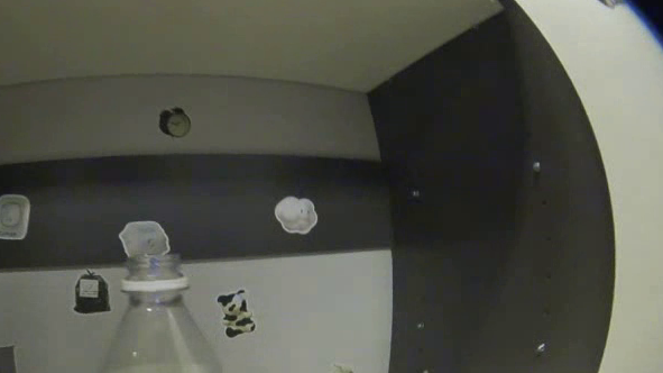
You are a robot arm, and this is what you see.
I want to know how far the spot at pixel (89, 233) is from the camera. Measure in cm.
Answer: 25.8 centimetres.
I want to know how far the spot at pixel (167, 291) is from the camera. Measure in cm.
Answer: 13.3 centimetres.
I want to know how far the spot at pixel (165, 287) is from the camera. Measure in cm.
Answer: 13.2 centimetres.
